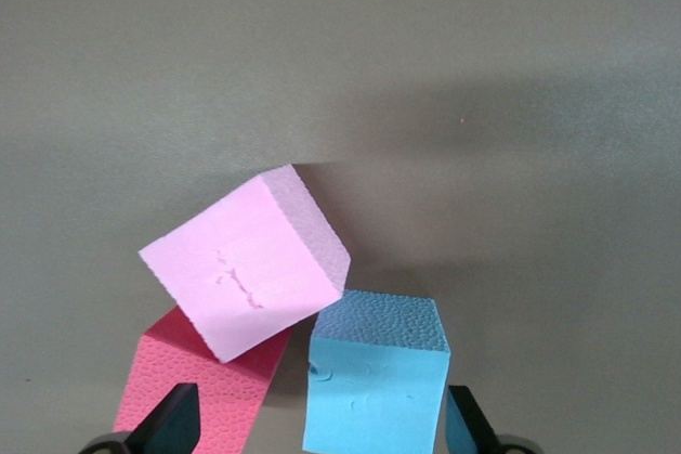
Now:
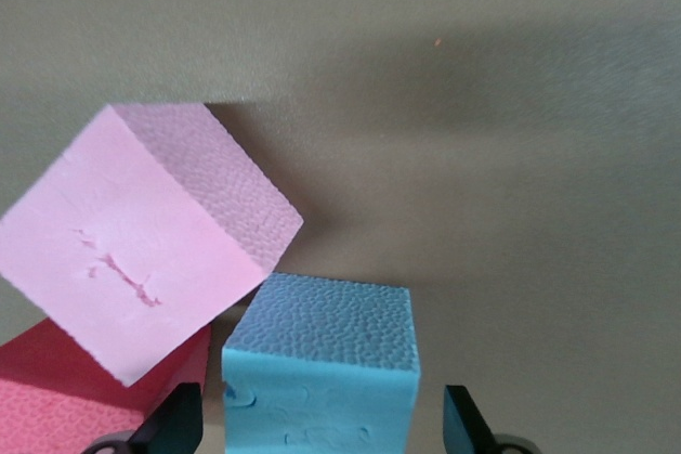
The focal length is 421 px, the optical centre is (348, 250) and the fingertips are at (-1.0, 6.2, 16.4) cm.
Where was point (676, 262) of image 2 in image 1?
[645, 268]
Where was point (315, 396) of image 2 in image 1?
[375, 372]
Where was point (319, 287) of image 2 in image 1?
[367, 298]
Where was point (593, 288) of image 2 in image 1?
[581, 296]
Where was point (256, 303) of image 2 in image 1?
[323, 310]
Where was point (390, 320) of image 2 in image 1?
[424, 320]
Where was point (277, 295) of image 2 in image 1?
[338, 303]
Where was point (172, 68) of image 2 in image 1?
[268, 136]
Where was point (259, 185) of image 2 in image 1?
[326, 230]
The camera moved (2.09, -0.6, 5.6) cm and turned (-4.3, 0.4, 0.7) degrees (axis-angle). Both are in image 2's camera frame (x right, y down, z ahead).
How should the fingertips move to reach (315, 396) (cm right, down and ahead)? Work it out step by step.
Match in image 1: (375, 372)
Lens distortion: small
Without the rotation = (375, 372) rotated by (4.3, -0.4, -0.7) degrees = (373, 338)
Disparity in x = 373 - 315 = 58 px
Pixels from centre = 373 - 348 = 25 px
Depth = (focal length * move right - pixels from centre * move ahead) / disparity = (421 * 2.09 - 25 * 5.6) / 58 = (879.89 - 140) / 58 = 739.89 / 58 = 12.8 cm
Right of the camera = (x - centre x) * depth / focal length = (315 - 348) * 12.8 / 421 = -1.0 cm
Down from the camera = (y - centre y) * depth / focal length = (396 - 250) * 12.8 / 421 = 4.4 cm
Offset = (right, down, depth) - fingertips = (-1.0, 4.4, 12.8) - (-1.0, 6.2, 16.4) = (0.0, -1.8, -3.6) cm
Between the fingers? no
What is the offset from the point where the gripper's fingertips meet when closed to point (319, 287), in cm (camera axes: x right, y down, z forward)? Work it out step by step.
Match in image 1: (367, 298)
Lens distortion: small
Without the rotation = (367, 298) rotated by (4.3, -0.4, -0.7) degrees = (364, 266)
Disparity in x = 364 - 319 = 45 px
Pixels from centre = 364 - 348 = 16 px
Depth = (focal length * move right - pixels from centre * move ahead) / disparity = (421 * 2.09 - 16 * 5.6) / 45 = (879.89 - 89.6) / 45 = 790.29 / 45 = 17.6 cm
Right of the camera = (x - centre x) * depth / focal length = (319 - 348) * 17.6 / 421 = -1.2 cm
Down from the camera = (y - centre y) * depth / focal length = (287 - 250) * 17.6 / 421 = 1.5 cm
Offset = (right, down, depth) - fingertips = (-1.2, 1.5, 17.6) - (-1.0, 6.2, 16.4) = (-0.2, -4.7, 1.2) cm
Between the fingers? no
